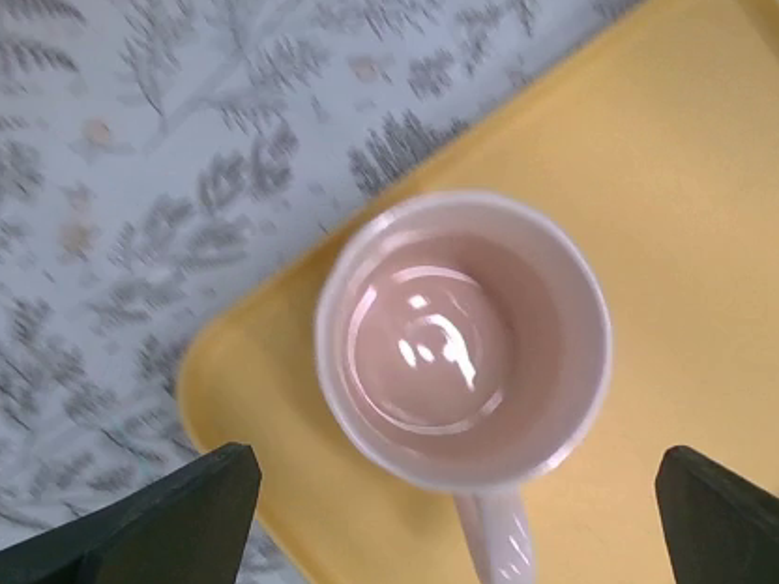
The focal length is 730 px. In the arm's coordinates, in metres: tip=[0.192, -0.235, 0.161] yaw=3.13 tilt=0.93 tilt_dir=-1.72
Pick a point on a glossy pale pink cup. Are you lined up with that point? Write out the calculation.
Glossy pale pink cup: pixel (461, 319)
Where the gripper would land if lowered straight down: (397, 428)
Offset right in the picture ≈ 0.025 m
Offset up in the picture ≈ 0.043 m
Picture right, in the arm's axes = (cos(yaw), sin(yaw)) = (cos(3.13), sin(3.13)) = (-1.000, 0.012)
Picture up, in the arm's axes = (-sin(yaw), cos(yaw)) = (-0.012, -1.000)
Move = offset right × picture right + offset up × picture up = 0.025 × (-1.000, 0.012) + 0.043 × (-0.012, -1.000) = (-0.026, -0.043) m
New position = tip + move = (0.192, -0.235) + (-0.026, -0.043) = (0.166, -0.278) m
Length of the move = √((-0.026)² + (-0.043)²) = 0.050 m
Lined up (within 0.02 m)? 0.050 ≥ 0.02, so no
